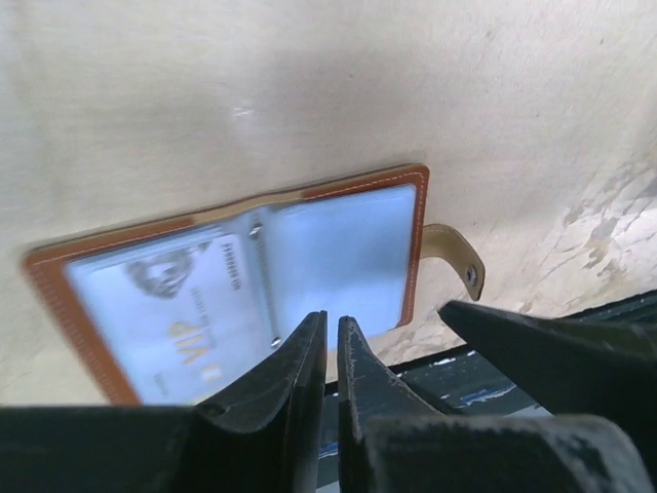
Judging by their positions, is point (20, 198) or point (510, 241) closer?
point (20, 198)

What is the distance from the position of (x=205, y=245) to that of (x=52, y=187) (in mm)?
52

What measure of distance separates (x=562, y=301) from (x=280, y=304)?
246 millimetres

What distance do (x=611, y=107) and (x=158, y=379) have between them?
0.265 meters

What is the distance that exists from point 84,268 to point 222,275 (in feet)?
0.157

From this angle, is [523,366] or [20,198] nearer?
[20,198]

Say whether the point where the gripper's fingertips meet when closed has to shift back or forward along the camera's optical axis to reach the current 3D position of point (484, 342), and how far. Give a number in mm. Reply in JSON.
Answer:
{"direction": "forward", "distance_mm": 33}

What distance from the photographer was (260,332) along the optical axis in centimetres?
20.8

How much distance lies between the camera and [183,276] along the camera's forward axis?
174mm

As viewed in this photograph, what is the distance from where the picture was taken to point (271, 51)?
147 millimetres

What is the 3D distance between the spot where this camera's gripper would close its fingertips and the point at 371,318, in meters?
0.087

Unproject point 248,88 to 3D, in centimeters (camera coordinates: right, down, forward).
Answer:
(-2.7, -5.3, 15.1)

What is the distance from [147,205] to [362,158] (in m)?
0.086

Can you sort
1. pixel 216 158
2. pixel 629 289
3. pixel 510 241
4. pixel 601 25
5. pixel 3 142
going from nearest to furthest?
pixel 3 142, pixel 216 158, pixel 601 25, pixel 510 241, pixel 629 289

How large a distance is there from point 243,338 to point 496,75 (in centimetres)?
16.2

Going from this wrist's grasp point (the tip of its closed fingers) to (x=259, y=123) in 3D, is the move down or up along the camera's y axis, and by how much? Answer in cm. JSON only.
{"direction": "up", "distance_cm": 6.9}

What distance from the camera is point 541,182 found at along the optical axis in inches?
9.44

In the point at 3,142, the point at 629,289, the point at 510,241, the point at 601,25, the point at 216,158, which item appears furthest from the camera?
the point at 629,289

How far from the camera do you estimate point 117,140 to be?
14.6 centimetres

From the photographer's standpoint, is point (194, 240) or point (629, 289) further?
point (629, 289)

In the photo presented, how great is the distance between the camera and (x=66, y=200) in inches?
5.93

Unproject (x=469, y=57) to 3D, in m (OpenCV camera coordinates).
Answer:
(0.058, -0.077, 0.176)

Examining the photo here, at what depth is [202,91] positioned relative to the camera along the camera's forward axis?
147 mm

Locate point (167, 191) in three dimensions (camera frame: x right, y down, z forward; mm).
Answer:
(-57, -20, 162)

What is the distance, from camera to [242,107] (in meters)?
0.154

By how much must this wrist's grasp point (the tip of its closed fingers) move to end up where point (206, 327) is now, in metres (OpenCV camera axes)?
(-0.054, 0.009, 0.046)

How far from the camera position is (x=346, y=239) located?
0.193 m
